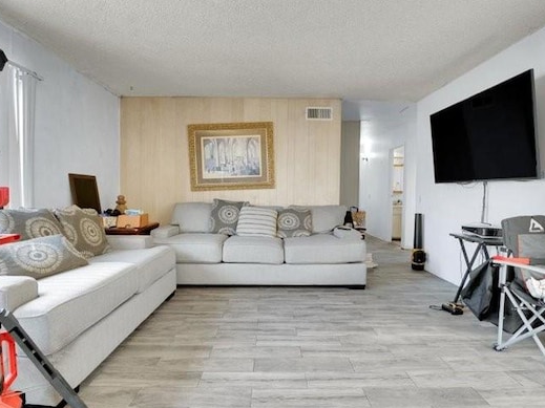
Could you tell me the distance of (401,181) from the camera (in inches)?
295

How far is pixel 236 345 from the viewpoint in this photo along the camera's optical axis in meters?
2.25

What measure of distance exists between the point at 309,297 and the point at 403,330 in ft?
3.33

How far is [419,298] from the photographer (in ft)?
10.8

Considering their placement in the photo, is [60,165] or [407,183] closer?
[60,165]

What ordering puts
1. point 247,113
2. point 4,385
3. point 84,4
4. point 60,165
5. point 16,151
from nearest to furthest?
point 4,385, point 84,4, point 16,151, point 60,165, point 247,113

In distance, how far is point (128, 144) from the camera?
4.61m

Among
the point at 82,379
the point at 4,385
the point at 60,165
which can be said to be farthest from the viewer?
the point at 60,165

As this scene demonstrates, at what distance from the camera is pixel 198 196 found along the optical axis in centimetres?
463

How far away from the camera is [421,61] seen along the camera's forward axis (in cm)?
320

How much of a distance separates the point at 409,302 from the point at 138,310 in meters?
2.41

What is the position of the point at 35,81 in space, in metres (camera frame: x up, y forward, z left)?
(1.08, 2.89, 2.08)

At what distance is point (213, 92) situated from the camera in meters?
4.33

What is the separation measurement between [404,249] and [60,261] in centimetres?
548

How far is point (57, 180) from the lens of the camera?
10.6 feet

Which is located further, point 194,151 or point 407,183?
point 407,183

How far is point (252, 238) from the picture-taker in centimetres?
382

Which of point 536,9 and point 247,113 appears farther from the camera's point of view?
point 247,113

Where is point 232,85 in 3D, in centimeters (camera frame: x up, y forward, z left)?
(143, 399, 48)

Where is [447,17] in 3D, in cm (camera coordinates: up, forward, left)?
(136, 241, -127)

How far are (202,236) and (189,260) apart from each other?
38cm

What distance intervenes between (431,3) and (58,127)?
3.39 m

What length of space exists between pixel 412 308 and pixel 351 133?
478cm
